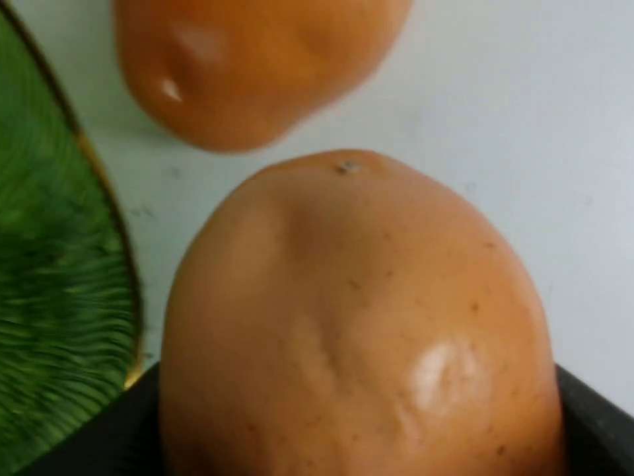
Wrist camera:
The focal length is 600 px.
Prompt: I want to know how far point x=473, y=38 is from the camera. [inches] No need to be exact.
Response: Point x=473, y=38 sits about 7 inches away.

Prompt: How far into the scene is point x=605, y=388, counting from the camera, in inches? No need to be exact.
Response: Maybe 8 inches.

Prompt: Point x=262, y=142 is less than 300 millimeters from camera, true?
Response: Yes.

